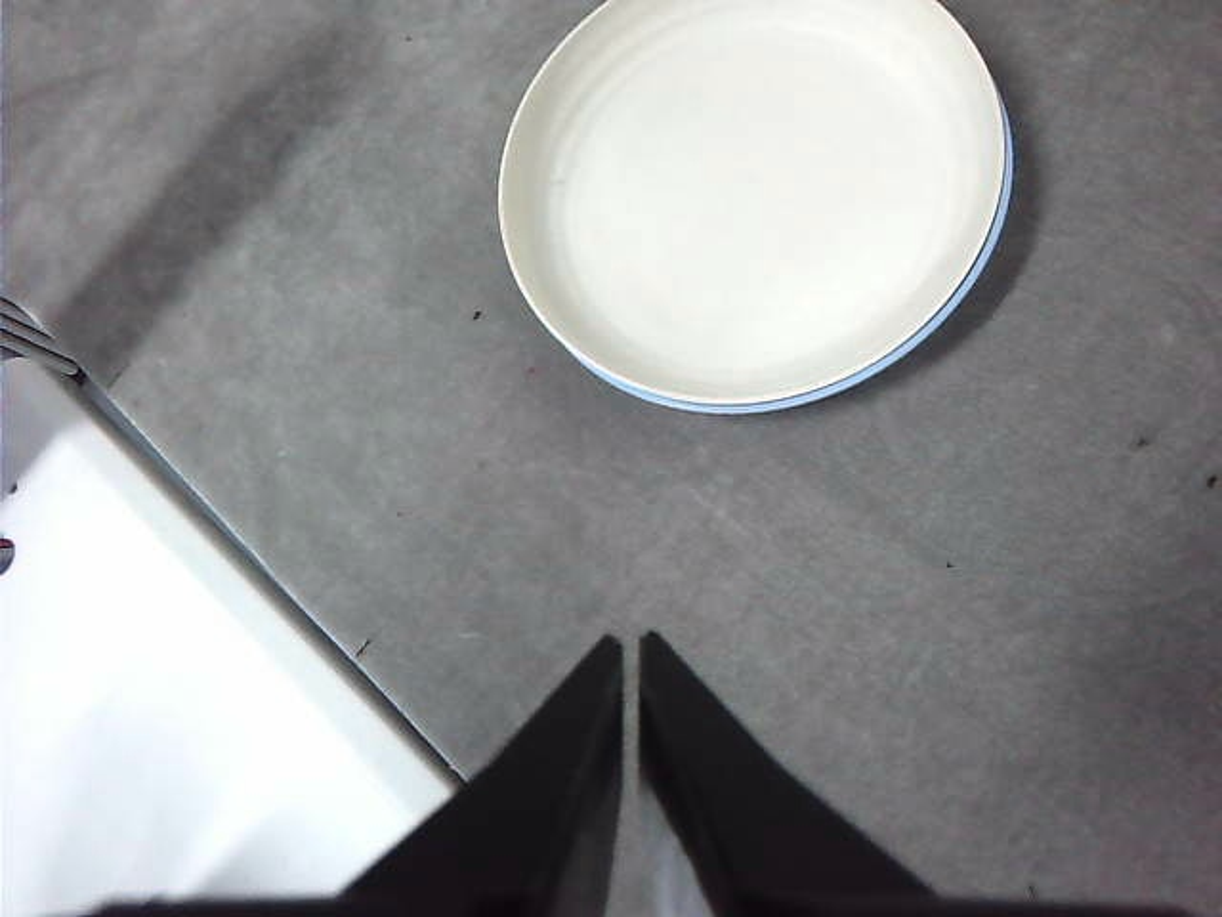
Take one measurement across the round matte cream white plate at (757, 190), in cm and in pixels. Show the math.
Real size ≈ 20.4 cm
Opposite edges: (501, 206), (1005, 206)
Apparent size = 1005 − 501 = 504 px
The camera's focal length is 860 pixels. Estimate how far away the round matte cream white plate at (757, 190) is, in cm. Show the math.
Depth = focal length × real size / apparent size = 860 × 20.4 / 504 = 34.8 cm
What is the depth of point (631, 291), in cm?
37.4
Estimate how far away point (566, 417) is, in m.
0.376
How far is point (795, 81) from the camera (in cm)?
38.1
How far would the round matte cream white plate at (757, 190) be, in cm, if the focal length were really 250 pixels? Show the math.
Depth = focal length × real size / apparent size = 250 × 20.4 / 504 = 10.1 cm
